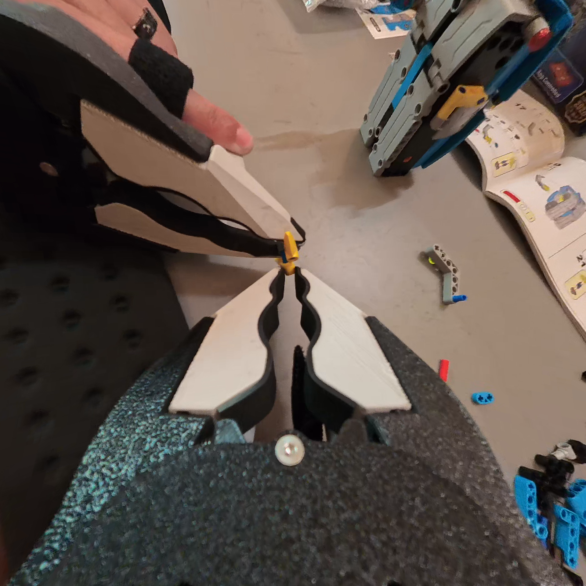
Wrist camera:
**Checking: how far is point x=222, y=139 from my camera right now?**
117 millimetres

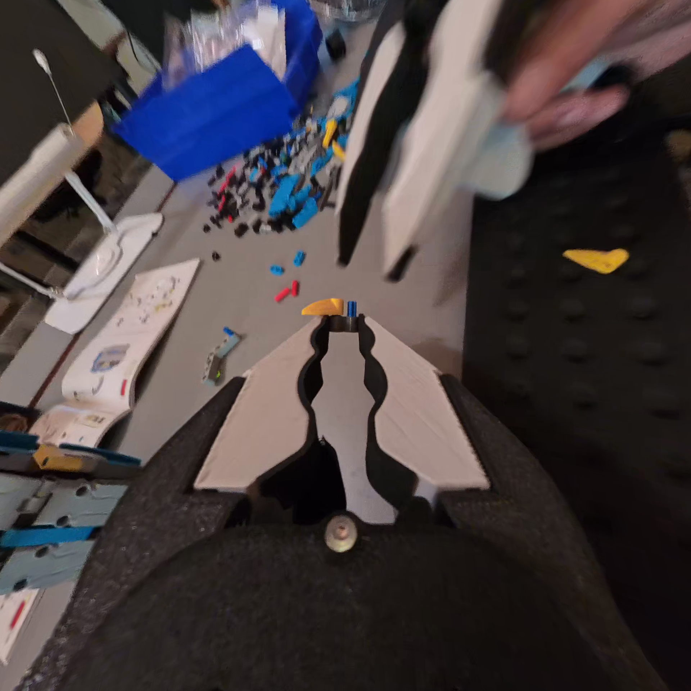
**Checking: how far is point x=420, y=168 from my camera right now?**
101 millimetres

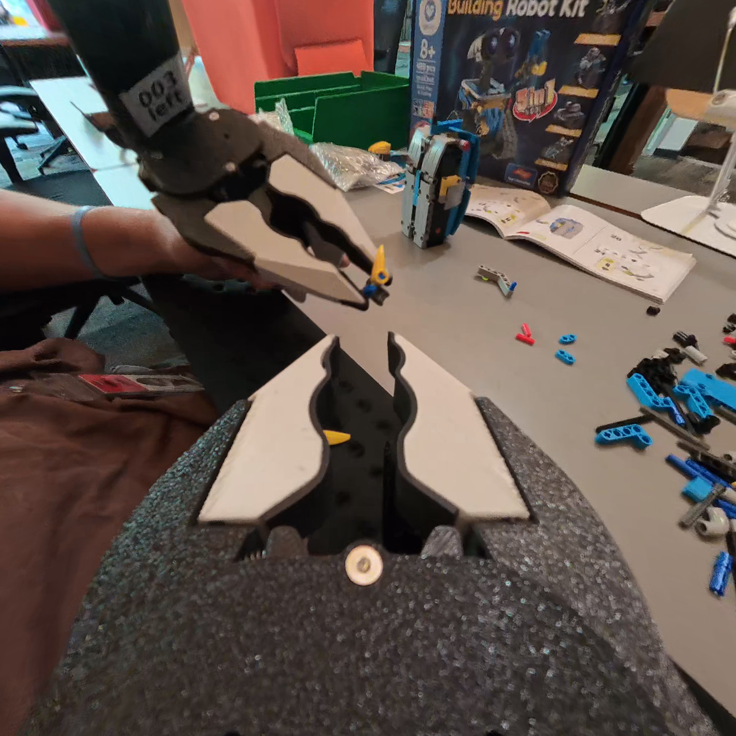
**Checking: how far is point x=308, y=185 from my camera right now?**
180 millimetres

